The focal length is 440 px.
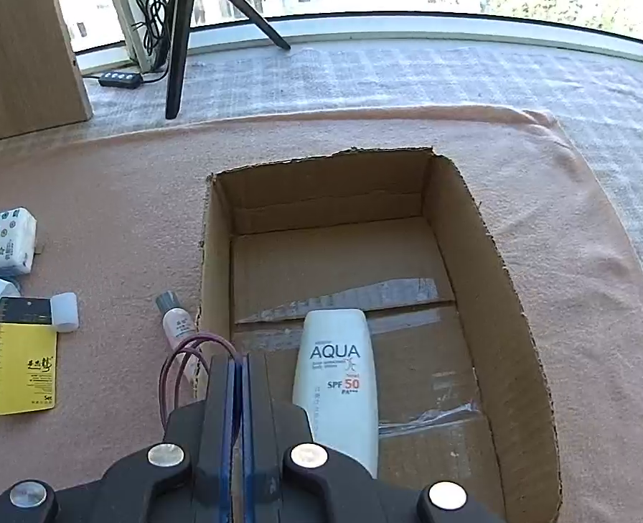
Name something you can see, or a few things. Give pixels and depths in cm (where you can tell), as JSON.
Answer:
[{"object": "thin purple hair tie", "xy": [209, 338]}, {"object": "white AQUA sunscreen tube", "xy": [339, 380], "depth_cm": 23.7}]

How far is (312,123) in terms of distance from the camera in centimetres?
42.8

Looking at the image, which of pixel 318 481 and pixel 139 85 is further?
pixel 139 85

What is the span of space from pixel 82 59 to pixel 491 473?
0.689 metres

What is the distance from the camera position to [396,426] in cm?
24.9

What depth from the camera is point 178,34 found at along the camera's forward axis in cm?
41.0

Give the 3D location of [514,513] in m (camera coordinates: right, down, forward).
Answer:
(0.114, 0.136, 0.202)

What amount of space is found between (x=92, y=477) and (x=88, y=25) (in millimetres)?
595

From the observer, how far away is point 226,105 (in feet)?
1.514

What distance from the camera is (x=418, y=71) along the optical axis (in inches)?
19.63

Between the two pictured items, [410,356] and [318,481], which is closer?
[318,481]

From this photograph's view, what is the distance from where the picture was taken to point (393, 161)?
1.004 ft

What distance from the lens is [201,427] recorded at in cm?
9.1

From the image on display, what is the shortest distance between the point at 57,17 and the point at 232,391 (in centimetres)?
48.0

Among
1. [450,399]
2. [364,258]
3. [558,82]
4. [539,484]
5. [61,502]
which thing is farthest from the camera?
[558,82]

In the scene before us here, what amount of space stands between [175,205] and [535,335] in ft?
1.004

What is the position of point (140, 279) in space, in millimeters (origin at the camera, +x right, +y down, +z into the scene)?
(-137, 14, 318)

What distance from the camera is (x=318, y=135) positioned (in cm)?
41.5
